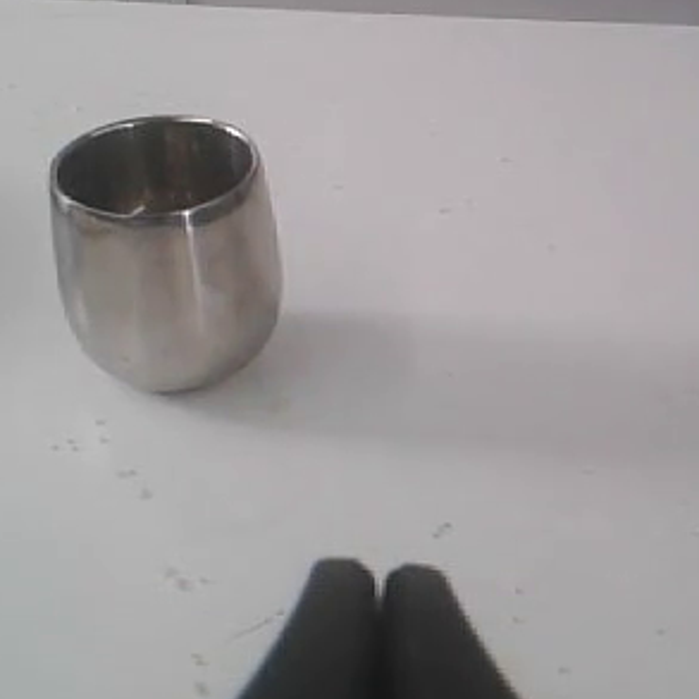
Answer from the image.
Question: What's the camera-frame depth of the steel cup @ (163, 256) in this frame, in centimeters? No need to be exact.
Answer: 36 cm.

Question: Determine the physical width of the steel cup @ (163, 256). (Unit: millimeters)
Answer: 72 mm.

